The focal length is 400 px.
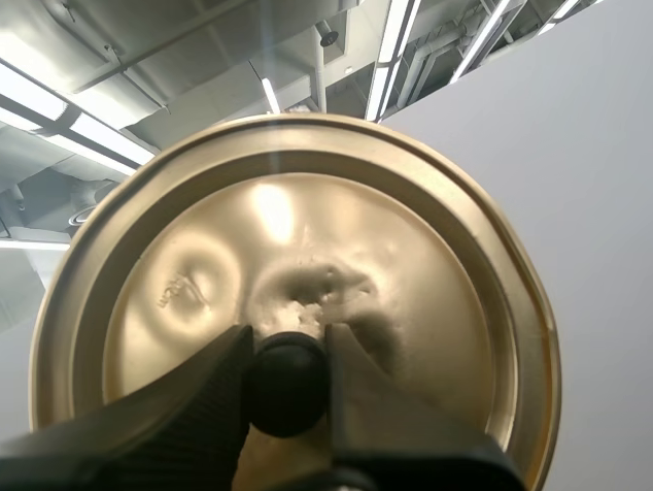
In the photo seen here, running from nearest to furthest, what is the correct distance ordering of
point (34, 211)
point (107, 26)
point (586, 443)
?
point (586, 443) → point (107, 26) → point (34, 211)

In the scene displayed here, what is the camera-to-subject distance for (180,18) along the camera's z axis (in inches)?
64.21

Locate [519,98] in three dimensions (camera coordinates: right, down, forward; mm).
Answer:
(194, -148, 396)

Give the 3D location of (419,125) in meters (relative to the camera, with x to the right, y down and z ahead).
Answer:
(0.092, -0.118, 0.391)

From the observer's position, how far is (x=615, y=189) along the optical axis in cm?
38.5

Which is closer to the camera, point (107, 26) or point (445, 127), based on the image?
point (445, 127)

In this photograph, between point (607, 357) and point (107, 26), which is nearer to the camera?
point (607, 357)

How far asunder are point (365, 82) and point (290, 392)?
138.02 inches

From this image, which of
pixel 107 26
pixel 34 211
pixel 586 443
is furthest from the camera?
pixel 34 211

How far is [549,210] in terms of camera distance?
1.272 ft

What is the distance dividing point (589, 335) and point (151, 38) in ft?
6.195

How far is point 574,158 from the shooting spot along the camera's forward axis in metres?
0.390

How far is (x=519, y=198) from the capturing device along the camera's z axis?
389 mm

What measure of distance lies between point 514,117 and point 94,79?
1936mm

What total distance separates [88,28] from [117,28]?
0.103 meters

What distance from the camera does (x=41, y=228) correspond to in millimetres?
2376

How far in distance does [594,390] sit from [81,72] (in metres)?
2.057

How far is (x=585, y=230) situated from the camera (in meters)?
0.384

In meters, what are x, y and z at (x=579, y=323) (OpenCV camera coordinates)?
(0.241, 0.074, 0.377)

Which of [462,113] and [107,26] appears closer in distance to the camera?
[462,113]

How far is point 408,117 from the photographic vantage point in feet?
1.285

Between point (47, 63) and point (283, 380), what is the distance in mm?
2000

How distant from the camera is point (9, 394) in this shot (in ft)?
1.211
